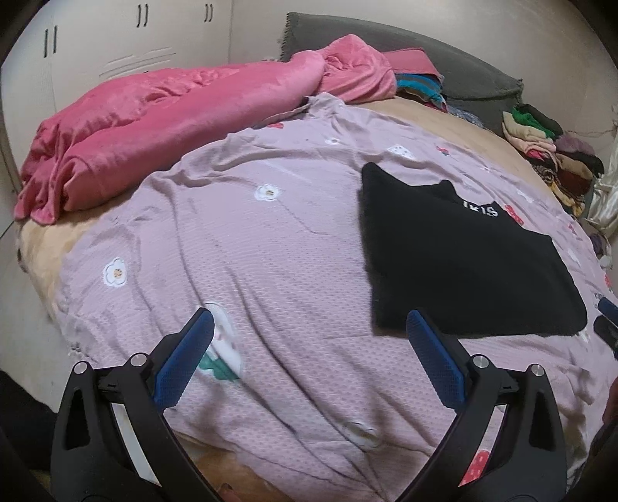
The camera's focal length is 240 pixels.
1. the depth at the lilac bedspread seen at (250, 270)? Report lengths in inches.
approx. 8.0 inches
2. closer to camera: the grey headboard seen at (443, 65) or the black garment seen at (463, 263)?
the black garment
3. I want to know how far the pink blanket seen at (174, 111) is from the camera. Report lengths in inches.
approx. 13.0 inches
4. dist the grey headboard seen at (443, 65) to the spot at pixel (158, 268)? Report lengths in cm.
approx. 221.7 centimeters
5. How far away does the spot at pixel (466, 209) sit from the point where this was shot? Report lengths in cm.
approx. 31.3 centimeters
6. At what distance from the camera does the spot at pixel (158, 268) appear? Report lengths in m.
approx. 0.195 meters
